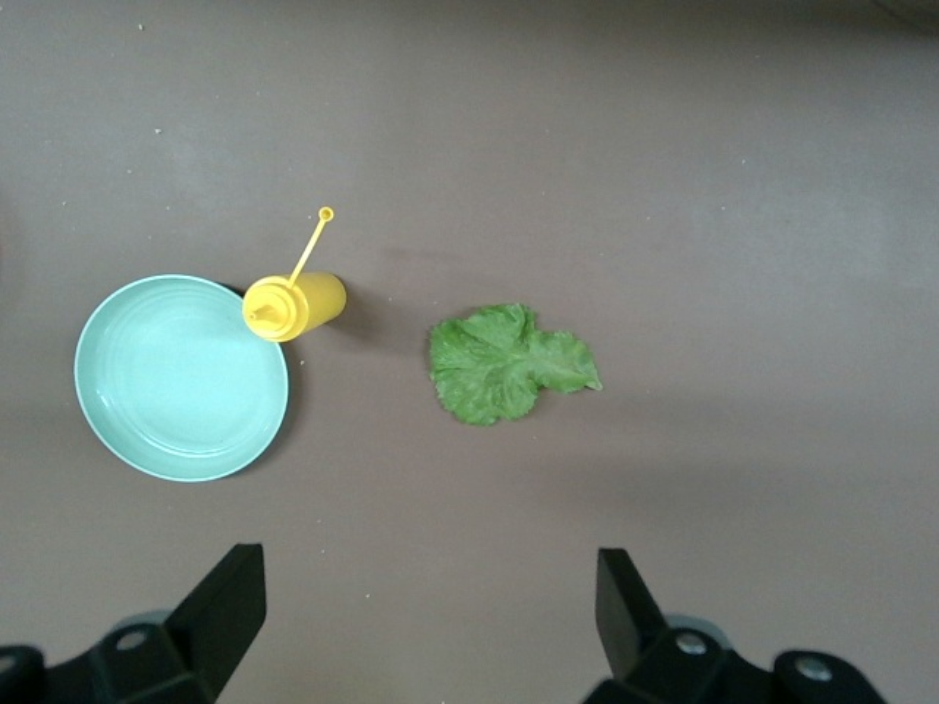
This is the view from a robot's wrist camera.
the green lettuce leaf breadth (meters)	0.143
